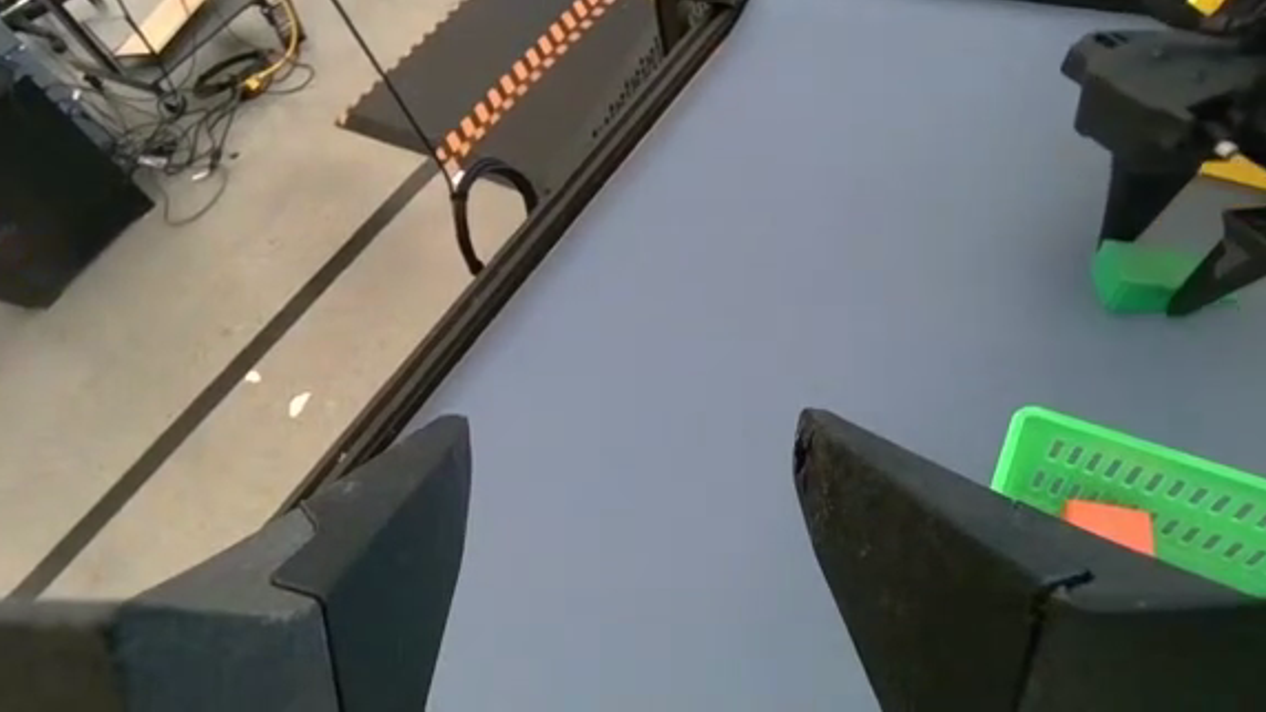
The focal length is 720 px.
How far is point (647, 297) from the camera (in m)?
0.454
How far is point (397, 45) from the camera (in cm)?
236.2
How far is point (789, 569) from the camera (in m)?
0.340
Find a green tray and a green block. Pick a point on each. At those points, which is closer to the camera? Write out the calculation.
Green tray: pixel (1067, 458), depth ≈ 30.1 cm
Green block: pixel (1136, 270), depth ≈ 36.1 cm
Comparison: 30.1 < 36.1
Answer: green tray
